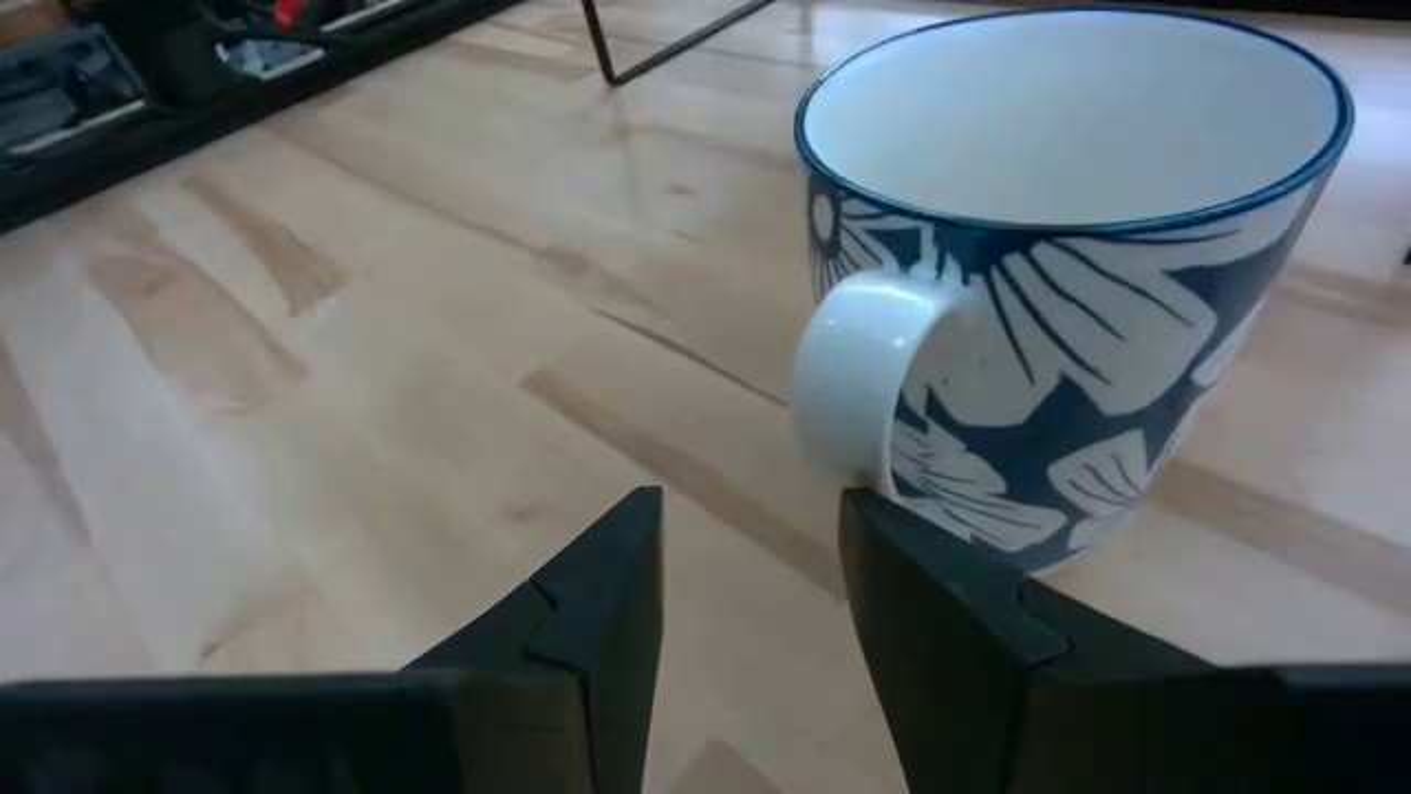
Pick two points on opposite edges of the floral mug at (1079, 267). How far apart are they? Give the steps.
Real size ≈ 8.0 cm
Opposite edges: (797, 119), (1234, 348)
Apparent size = √((1234 − 797)² + (348 − 119)²) = 493 px
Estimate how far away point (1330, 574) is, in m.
0.160
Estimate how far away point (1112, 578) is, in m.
0.169
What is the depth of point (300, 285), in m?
0.336
